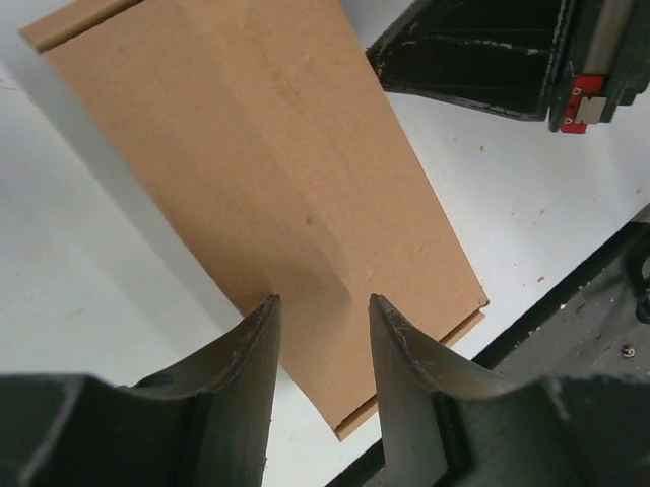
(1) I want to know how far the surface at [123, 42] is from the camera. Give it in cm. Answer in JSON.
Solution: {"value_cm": 10.5}
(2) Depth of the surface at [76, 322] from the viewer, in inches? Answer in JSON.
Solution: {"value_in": 6.7}
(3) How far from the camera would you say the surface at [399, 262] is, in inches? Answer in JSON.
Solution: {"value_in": 6.2}
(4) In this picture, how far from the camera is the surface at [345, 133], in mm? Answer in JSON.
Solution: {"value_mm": 135}
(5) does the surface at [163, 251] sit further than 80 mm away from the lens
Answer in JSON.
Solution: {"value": true}
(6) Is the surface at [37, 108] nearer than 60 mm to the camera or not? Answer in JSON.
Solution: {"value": false}
